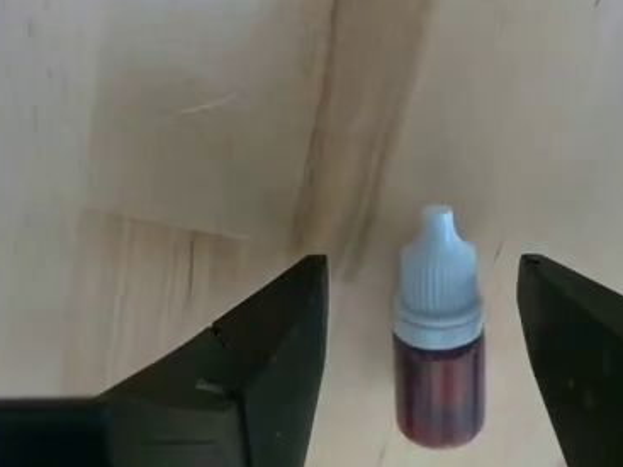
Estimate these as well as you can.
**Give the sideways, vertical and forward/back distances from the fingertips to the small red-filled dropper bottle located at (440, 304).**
0.0 cm right, 0.1 cm down, 0.6 cm back

